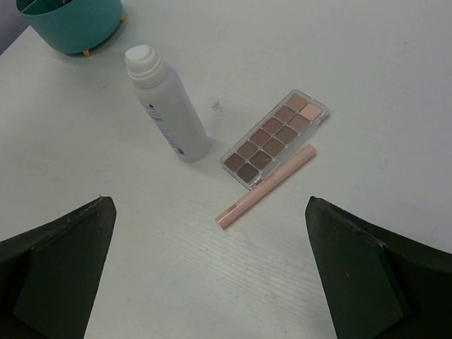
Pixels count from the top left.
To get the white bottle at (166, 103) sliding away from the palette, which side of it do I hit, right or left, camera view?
right
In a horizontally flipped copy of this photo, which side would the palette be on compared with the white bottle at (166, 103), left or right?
left
